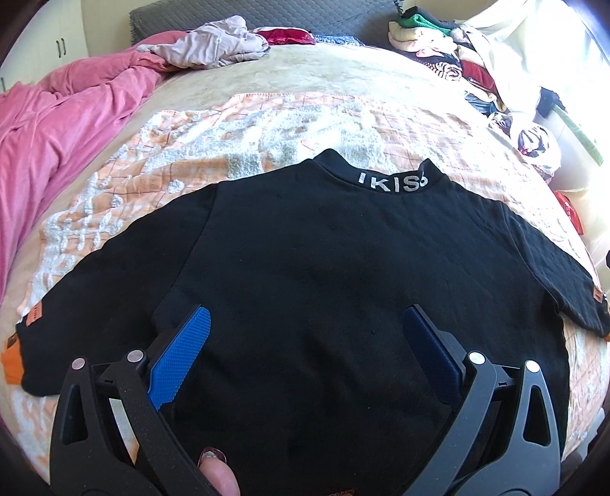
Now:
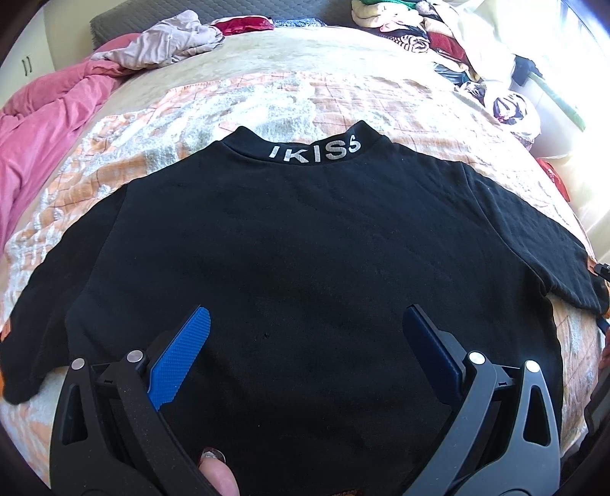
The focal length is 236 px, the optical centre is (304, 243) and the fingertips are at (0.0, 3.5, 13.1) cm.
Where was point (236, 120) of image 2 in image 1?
[315, 139]
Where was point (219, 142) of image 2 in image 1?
[312, 161]
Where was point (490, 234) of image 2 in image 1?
[519, 263]
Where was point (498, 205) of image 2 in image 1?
[526, 239]
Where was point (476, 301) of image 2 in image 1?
[508, 315]
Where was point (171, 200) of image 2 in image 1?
[272, 208]
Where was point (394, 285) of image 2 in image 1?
[456, 297]
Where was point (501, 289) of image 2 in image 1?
[525, 307]
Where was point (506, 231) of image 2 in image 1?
[531, 261]
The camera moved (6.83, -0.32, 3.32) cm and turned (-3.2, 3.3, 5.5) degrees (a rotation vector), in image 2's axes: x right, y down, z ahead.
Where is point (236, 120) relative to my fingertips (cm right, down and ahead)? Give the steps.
Match in image 1: (315, 139)
Lens distortion: too large to triangulate
Estimated depth ≈ 26.3 cm
Right of the camera ≈ -8.7 cm
Down from the camera ≈ -15.7 cm
From the fingertips = (right, down, depth) − fingertips = (-8.7, -15.7, 26.3) − (0.0, 3.5, 13.1) = (-8.7, -19.2, 13.2) cm
If I closed now, would that point be between the fingertips? no
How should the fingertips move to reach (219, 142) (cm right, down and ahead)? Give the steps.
Match in image 1: (312, 161)
Lens distortion: too large to triangulate
Estimated depth ≈ 20.5 cm
Right of the camera ≈ -8.4 cm
Down from the camera ≈ -9.8 cm
From the fingertips = (right, down, depth) − fingertips = (-8.4, -9.8, 20.5) − (0.0, 3.5, 13.1) = (-8.4, -13.3, 7.4) cm
If I closed now, would that point be between the fingertips? no
